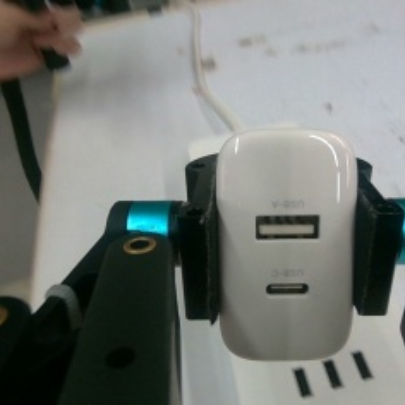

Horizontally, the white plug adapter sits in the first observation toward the right.
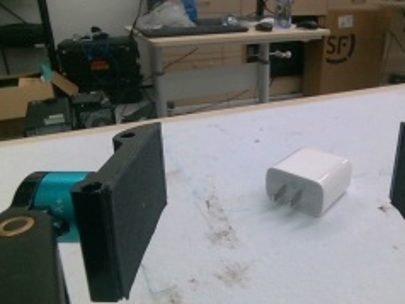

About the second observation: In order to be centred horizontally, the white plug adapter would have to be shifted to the left.
